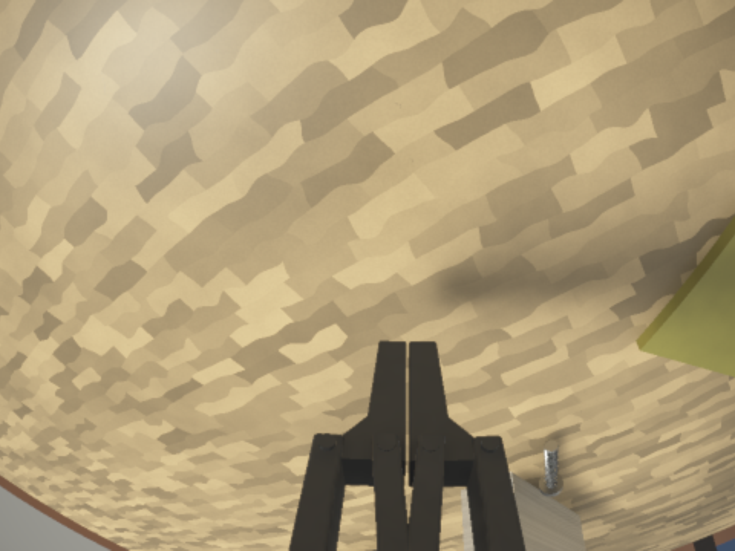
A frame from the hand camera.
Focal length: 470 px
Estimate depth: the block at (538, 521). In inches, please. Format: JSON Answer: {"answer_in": 9.8}
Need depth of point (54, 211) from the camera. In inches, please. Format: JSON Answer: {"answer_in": 6.3}
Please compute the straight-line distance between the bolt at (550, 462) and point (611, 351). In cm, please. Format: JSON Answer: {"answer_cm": 8.0}
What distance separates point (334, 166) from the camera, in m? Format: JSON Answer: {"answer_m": 0.143}
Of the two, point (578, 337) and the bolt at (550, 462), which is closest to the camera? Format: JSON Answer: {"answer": "point (578, 337)"}
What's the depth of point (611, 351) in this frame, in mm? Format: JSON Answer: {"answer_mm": 187}
